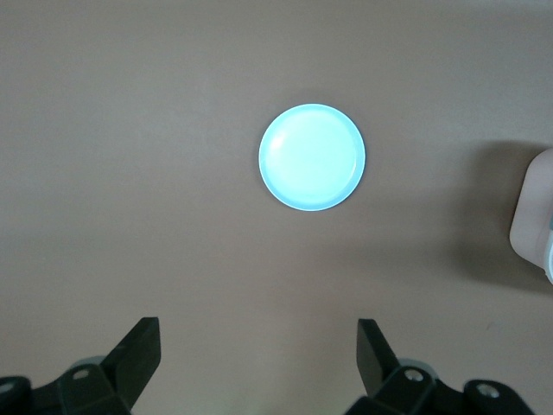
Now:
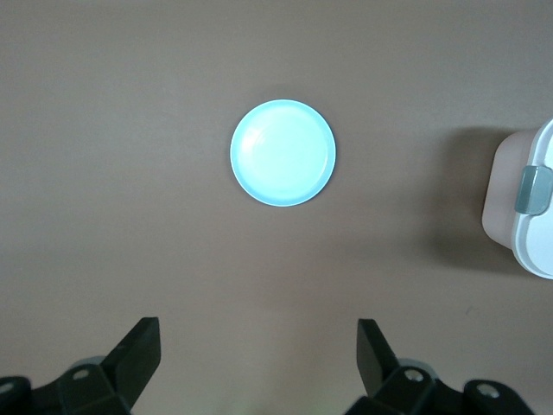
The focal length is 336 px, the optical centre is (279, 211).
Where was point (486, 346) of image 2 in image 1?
[507, 363]
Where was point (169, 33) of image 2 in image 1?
[205, 32]
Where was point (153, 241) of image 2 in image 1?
[176, 238]
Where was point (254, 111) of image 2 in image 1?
[285, 114]
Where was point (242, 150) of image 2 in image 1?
[271, 152]
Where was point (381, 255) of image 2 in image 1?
[404, 265]
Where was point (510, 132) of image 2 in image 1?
[544, 148]
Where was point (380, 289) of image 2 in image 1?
[401, 299]
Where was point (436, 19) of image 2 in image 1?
[475, 30]
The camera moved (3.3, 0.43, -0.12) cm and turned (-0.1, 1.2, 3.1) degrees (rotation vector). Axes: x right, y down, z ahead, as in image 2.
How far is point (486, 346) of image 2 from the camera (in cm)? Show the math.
In image 1: (507, 363)
Lens distortion: small
Corrected for the turn = (507, 363) rotated by (0.1, -1.2, -3.1) degrees = (504, 348)
Disparity in x = 504 − 486 = 18 px
Pixels from centre = 504 − 279 = 225 px
Depth = (focal length × move right − pixels from centre × move ahead) ÷ disparity = (336 × 3.3 − 225 × (-0.12)) ÷ 18 = (1108.8 − (-27)) ÷ 18 = 1135.8 ÷ 18 = 63.1 cm
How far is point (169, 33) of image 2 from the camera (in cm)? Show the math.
In image 1: (205, 32)
Lens distortion: small
Corrected for the turn = (205, 32) rotated by (0.1, -1.2, -3.1) degrees = (188, 35)
Disparity in x = 188 − 169 = 19 px
Pixels from centre = 188 − 279 = -91 px
Depth = (focal length × move right − pixels from centre × move ahead) ÷ disparity = (336 × 3.3 − (-91) × (-0.12)) ÷ 19 = (1108.8 − 10.92) ÷ 19 = 1097.88 ÷ 19 = 57.8 cm
